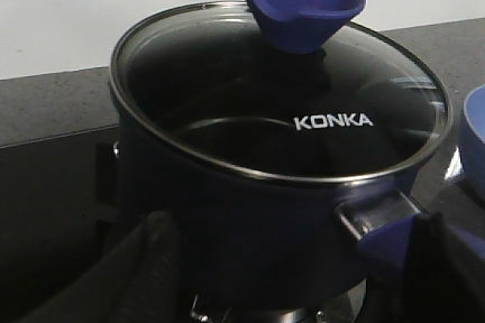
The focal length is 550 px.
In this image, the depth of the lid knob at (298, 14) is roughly 23.8 cm.
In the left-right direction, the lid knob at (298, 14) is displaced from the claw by 0.3 cm right.
